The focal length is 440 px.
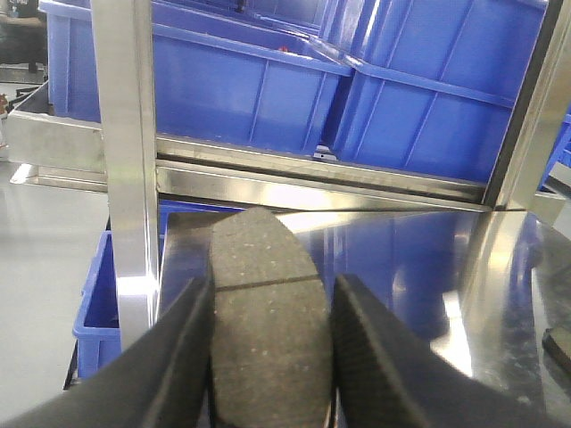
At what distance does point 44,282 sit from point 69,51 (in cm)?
139.0

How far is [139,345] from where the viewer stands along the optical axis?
8.2 centimetres

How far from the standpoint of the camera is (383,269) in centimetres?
55.4

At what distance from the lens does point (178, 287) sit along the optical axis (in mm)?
485

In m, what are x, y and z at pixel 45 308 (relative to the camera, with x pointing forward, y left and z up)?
(1.610, 0.836, -0.417)

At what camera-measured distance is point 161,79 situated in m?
0.68

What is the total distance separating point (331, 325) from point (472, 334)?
0.42m

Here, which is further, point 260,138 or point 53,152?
point 260,138

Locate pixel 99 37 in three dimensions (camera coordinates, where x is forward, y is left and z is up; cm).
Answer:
(51.3, 20.4, 18.2)

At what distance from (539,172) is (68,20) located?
2.504 ft

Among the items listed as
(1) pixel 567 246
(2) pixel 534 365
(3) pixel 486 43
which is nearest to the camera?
(2) pixel 534 365

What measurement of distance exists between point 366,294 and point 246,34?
946 millimetres

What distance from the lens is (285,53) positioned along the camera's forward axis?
682 mm

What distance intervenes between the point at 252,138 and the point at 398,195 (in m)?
0.26

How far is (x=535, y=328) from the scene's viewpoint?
0.48m

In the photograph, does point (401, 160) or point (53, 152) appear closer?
point (53, 152)

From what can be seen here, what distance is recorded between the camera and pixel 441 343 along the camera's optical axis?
44.4cm

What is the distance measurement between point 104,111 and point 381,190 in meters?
0.46

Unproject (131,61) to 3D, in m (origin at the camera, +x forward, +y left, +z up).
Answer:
(0.533, 0.173, 0.160)

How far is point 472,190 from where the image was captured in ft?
2.60

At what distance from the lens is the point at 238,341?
0.10m

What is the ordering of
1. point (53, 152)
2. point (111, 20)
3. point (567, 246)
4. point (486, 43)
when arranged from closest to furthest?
point (111, 20), point (53, 152), point (567, 246), point (486, 43)
